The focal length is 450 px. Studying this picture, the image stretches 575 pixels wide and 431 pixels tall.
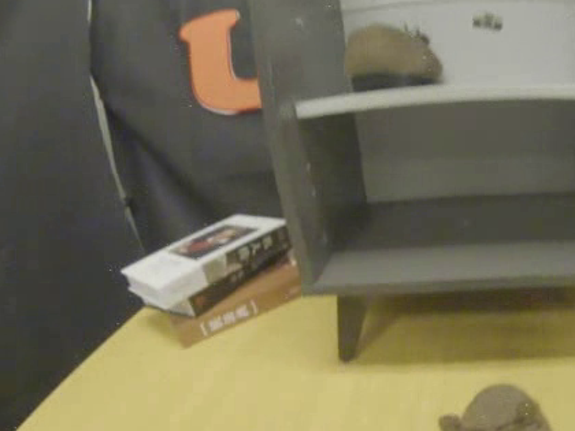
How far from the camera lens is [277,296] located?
717 mm

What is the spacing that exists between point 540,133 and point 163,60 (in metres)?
0.84

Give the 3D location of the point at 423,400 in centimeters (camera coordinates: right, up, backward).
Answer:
(13.4, -21.7, -40.7)

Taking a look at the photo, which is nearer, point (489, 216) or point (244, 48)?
point (489, 216)

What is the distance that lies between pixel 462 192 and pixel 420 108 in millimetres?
166

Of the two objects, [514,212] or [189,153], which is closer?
[514,212]

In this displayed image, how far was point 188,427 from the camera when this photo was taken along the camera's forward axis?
0.46 m

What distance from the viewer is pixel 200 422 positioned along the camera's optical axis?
463mm

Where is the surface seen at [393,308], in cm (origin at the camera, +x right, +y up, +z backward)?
(15.5, -15.7, -63.5)

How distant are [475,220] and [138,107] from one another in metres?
0.86

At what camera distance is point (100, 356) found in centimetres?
70.8

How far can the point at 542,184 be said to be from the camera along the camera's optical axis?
613 millimetres

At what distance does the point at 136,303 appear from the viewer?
3.756 feet

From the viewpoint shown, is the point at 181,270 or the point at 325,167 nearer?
the point at 325,167

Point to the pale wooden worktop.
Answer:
(192, 418)

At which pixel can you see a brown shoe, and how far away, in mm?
(390, 56), 446 mm

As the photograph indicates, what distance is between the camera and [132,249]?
1160 millimetres

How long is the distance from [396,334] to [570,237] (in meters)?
0.27

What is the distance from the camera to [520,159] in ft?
2.03
